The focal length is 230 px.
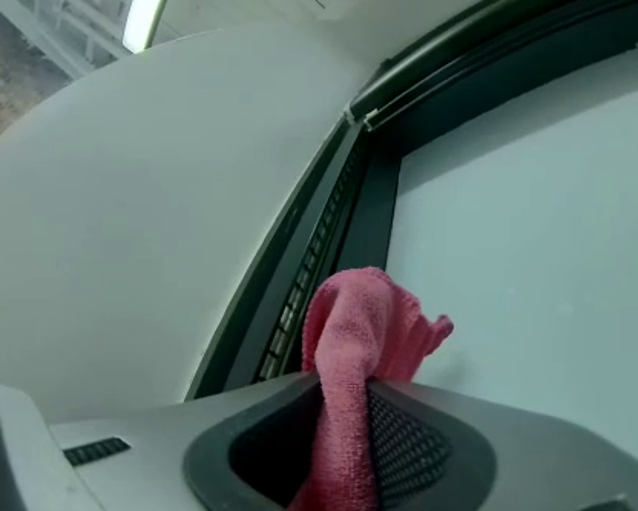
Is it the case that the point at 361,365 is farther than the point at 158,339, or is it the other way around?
the point at 158,339

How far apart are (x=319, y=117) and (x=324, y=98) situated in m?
0.078

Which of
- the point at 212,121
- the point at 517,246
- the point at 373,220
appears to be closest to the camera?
the point at 517,246

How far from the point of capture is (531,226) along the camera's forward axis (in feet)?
0.405

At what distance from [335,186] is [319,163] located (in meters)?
0.118

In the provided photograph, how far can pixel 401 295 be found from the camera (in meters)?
0.122

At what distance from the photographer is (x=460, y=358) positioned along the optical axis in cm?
11.7

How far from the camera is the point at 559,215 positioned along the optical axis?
10.9 cm

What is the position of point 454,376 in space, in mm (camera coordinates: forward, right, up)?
(114, 79, -73)

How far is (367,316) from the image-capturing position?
11.2 centimetres

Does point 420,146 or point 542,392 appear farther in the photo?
point 420,146

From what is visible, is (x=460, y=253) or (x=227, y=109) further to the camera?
(x=227, y=109)

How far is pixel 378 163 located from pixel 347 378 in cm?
26.5

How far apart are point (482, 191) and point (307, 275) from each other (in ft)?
0.567

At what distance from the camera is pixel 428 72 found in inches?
9.09

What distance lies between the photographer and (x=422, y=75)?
0.777 ft

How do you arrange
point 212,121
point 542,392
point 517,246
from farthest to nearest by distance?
point 212,121
point 517,246
point 542,392

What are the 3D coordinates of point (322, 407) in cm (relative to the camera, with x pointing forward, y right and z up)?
(9.5, 0.0, -7.0)

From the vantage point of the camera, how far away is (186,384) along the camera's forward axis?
6.43 inches

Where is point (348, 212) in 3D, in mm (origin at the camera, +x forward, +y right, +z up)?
(213, 27, 40)

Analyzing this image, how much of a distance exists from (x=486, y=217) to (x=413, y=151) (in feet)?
0.688

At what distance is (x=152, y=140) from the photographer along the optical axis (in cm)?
20.7

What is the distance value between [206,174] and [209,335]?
0.166 m
